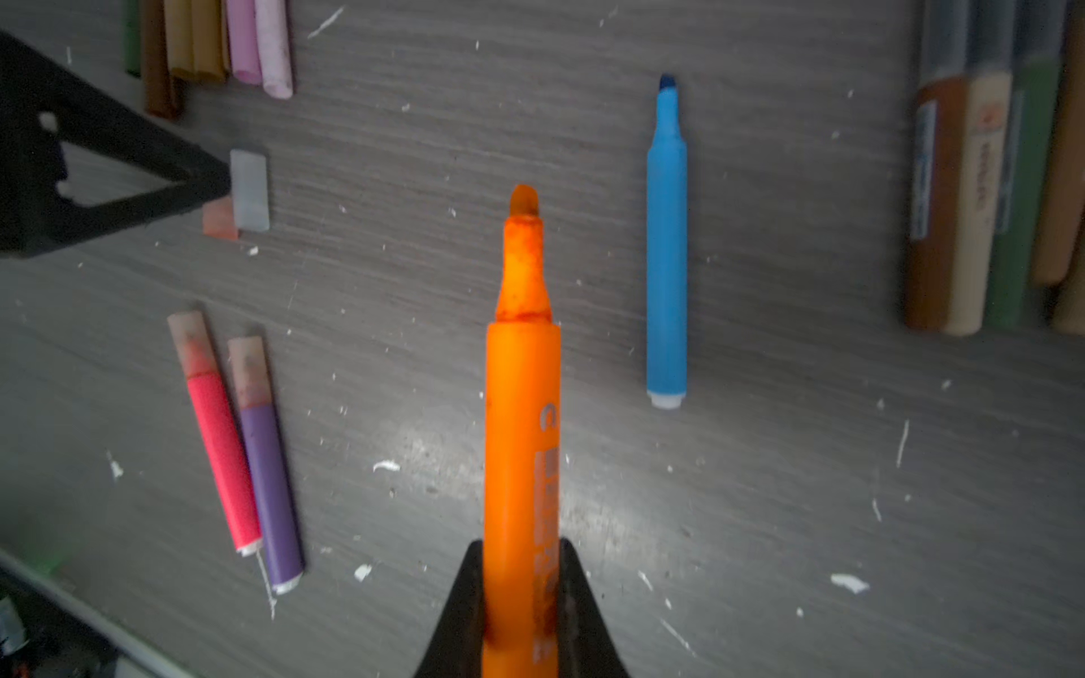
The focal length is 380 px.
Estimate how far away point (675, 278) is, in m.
0.149
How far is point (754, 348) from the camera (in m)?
0.156
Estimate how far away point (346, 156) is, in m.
0.194
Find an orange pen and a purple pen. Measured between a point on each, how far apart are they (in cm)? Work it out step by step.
Orange pen: at (525, 335), depth ~ 7.1 cm
Purple pen: at (246, 349), depth ~ 20.5 cm
Gap in the image plane ~ 14.8 cm
Depth gap = 20.5 - 7.1 = 13.4 cm
Distance = sqrt(gap in the image plane**2 + depth gap**2) = sqrt(14.8**2 + 13.4**2) = 20.0 cm
